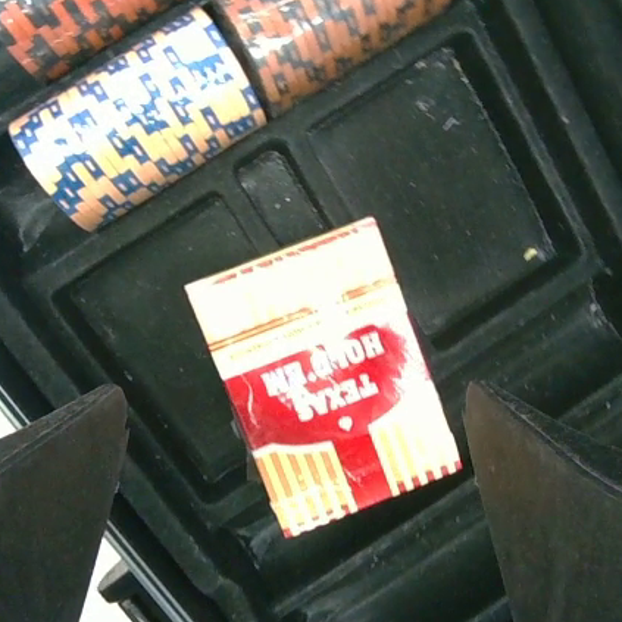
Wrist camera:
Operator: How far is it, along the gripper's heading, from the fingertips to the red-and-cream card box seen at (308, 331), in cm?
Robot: 3.7
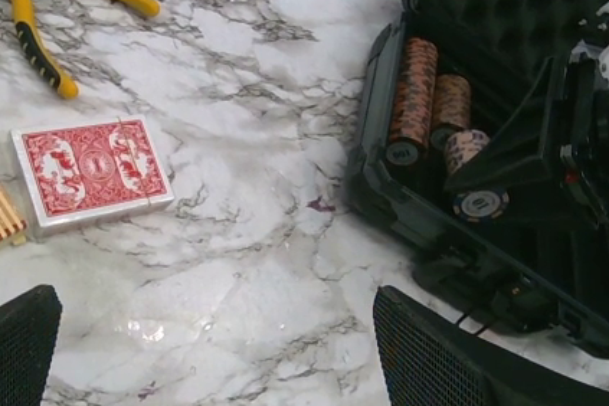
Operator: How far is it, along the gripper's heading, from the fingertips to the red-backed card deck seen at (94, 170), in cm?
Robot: 17.4
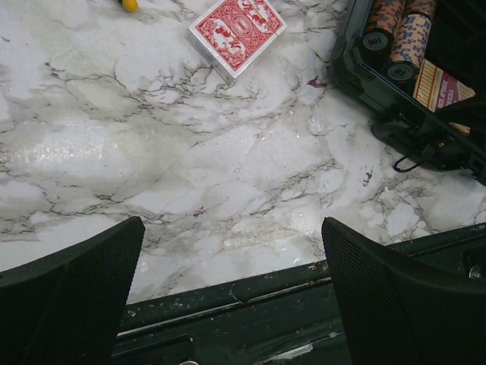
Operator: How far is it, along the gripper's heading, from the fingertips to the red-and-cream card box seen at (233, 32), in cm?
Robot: 22.5
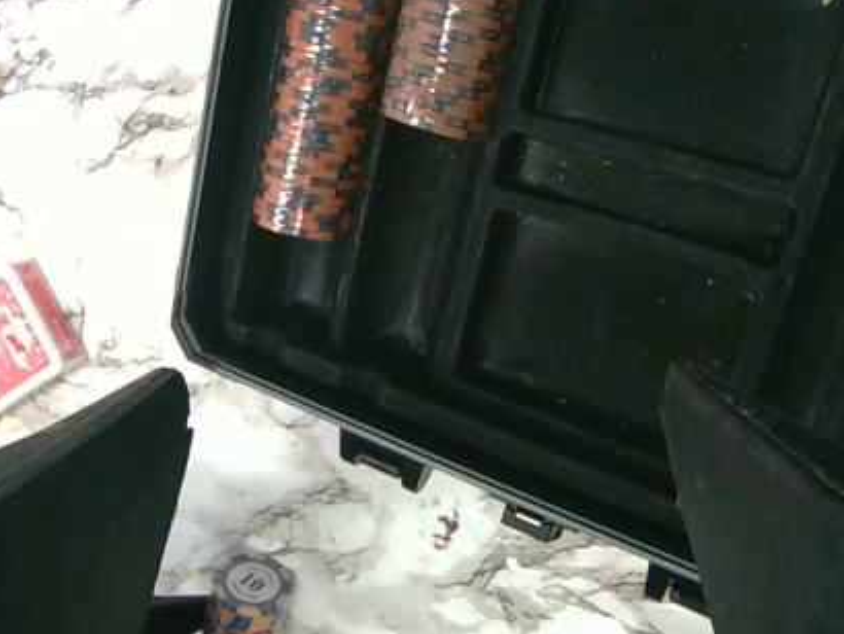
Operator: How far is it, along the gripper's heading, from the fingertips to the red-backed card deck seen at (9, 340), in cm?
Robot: 18.0
